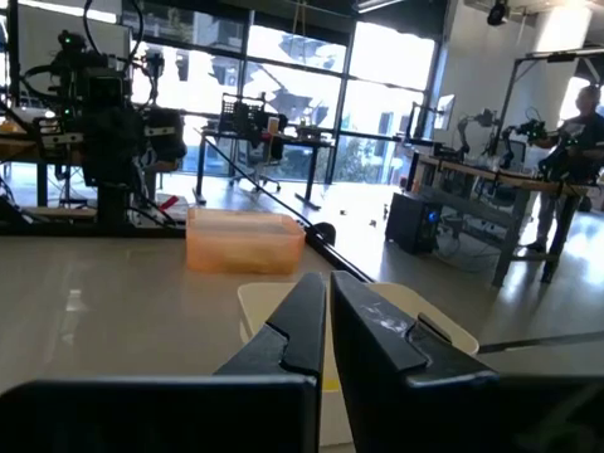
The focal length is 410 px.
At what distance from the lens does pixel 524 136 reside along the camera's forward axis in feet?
11.78

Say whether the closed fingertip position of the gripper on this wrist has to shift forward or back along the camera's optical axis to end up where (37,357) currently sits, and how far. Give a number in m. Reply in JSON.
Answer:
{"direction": "forward", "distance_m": 0.259}

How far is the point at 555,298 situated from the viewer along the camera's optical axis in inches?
115.65

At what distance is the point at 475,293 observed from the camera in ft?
9.33

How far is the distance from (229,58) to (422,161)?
7.408ft

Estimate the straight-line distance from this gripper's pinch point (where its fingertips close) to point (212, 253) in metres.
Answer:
0.52

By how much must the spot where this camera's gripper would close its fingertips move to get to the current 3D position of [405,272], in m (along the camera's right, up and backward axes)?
(0.761, -0.323, -2.960)

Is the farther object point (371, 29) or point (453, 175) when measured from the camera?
point (371, 29)

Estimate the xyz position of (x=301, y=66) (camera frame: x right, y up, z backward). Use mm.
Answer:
(-10, 1781, -4531)

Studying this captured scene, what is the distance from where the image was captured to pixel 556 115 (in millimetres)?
3939

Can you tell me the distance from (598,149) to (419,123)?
1723 mm

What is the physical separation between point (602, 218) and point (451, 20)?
318.0cm

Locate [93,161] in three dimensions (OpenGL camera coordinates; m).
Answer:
(-0.336, 0.104, -0.652)

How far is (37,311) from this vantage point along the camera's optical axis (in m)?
0.44

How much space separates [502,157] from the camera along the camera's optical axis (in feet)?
11.48

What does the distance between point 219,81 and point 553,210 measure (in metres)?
3.37

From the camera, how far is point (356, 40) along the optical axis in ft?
15.21

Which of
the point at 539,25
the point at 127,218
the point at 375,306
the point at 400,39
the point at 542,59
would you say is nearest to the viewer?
the point at 375,306

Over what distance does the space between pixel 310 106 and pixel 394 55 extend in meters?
1.18

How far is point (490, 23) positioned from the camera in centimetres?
425.0

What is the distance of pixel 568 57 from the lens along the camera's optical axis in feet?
12.34

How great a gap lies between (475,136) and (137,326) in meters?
3.83

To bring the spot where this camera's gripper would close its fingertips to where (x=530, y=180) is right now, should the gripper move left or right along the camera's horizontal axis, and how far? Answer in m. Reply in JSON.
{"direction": "right", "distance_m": 1.651}

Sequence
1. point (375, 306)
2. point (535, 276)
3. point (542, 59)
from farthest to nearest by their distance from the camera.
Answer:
point (542, 59) > point (535, 276) > point (375, 306)

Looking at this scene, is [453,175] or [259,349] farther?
[453,175]

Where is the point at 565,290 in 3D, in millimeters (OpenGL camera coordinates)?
(2007, -484, -3134)
